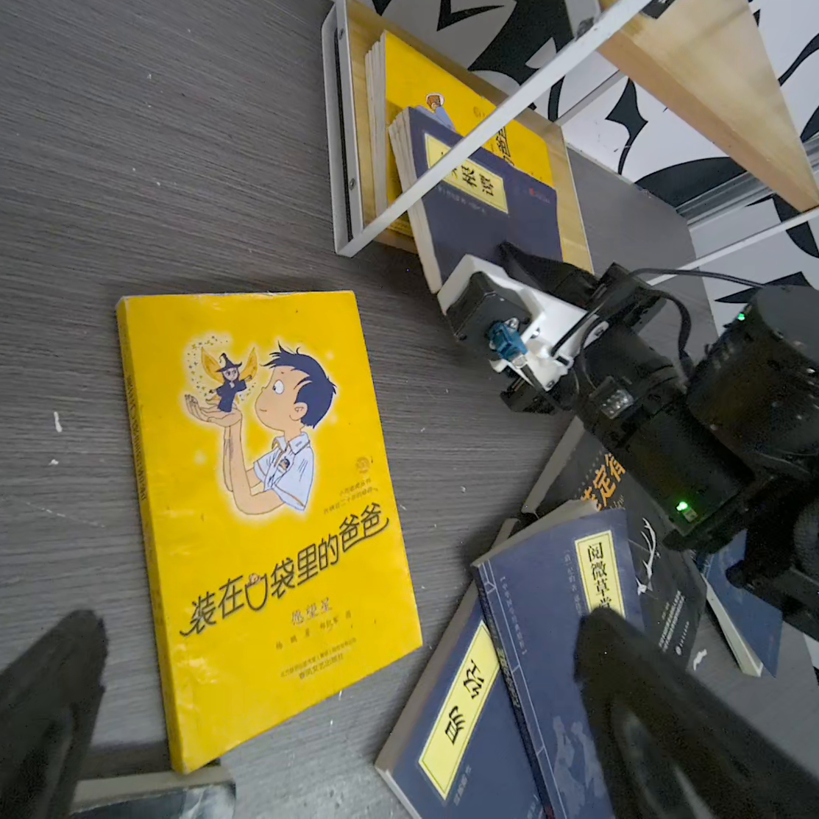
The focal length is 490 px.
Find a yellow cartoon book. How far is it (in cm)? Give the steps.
Pixel: (272, 535)
Edge pixels: (144, 536), (396, 504)
Size in pixels = sqrt((396 - 144)^2 + (536 - 504)^2) = 254 px
Actual size: about 14.8 cm
Depth = focal length * actual size / size in pixels = 490 * 14.8 / 254 = 28.6 cm
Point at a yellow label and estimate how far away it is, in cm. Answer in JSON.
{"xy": [449, 737], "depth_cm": 29.9}
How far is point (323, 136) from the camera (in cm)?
39.2
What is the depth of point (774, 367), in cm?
19.8
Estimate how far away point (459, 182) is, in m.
0.35
